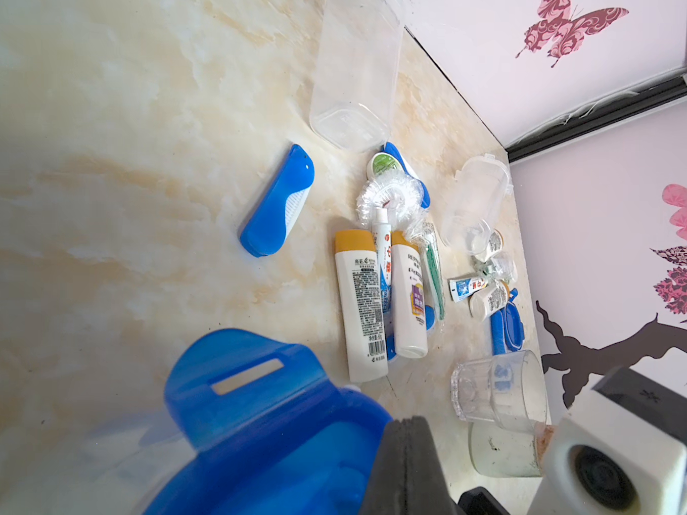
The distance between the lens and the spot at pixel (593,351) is 67 cm.
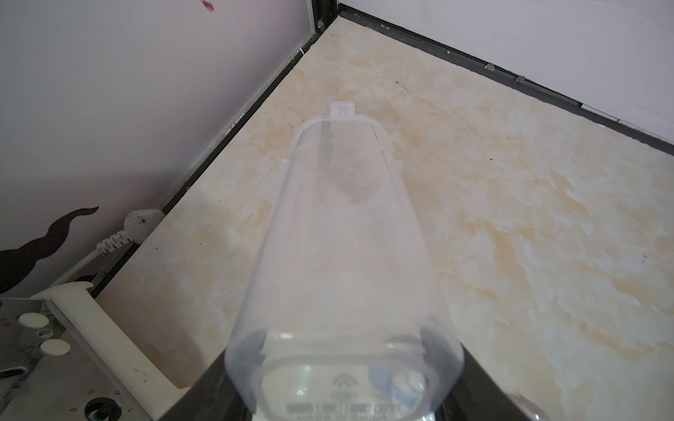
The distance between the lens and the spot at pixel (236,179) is 26 cm.
